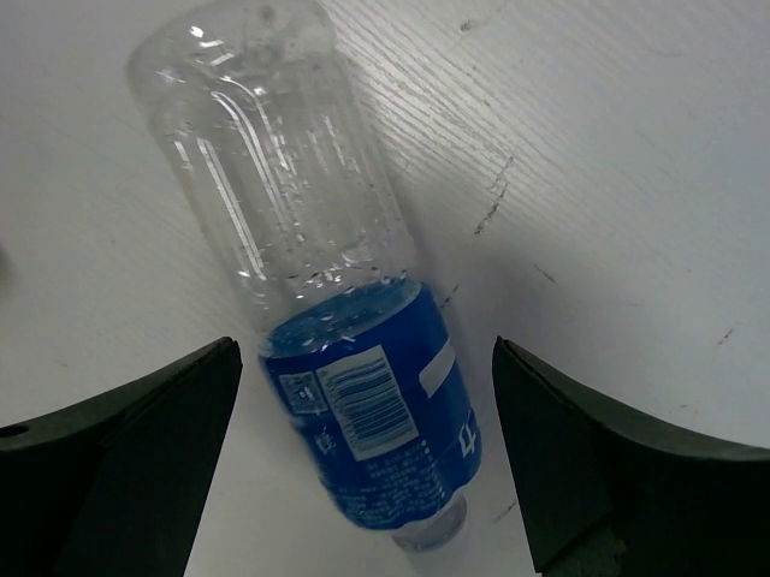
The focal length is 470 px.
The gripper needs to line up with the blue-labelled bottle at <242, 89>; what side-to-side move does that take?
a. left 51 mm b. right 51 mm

a. left 51 mm

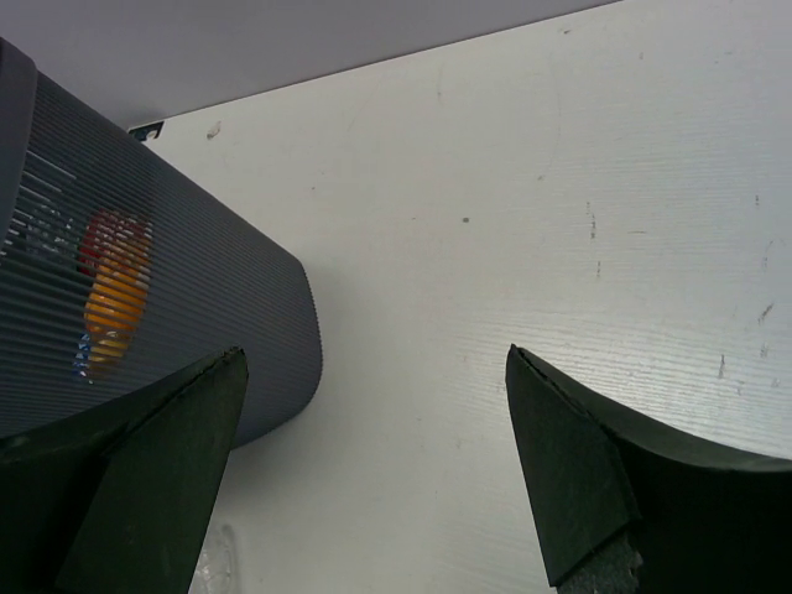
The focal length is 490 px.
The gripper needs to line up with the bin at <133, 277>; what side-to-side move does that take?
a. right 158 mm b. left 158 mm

b. left 158 mm

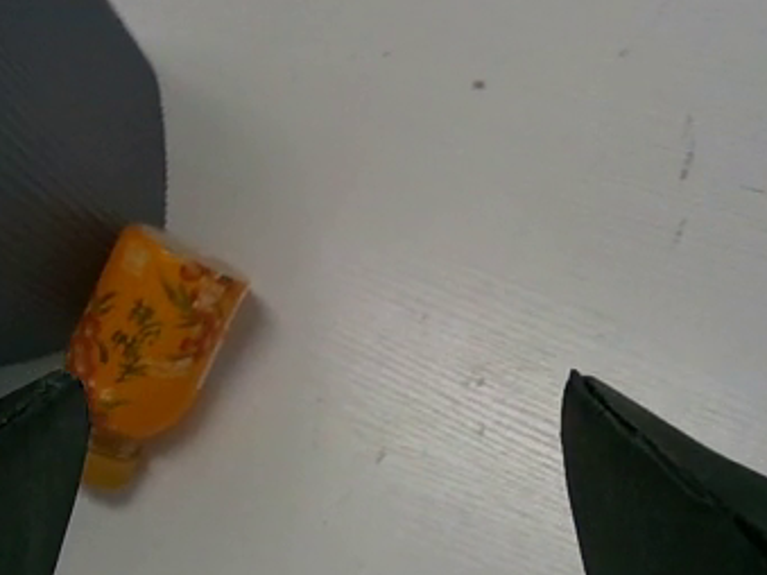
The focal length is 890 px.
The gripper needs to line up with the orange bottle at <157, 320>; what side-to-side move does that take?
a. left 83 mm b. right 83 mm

a. left 83 mm

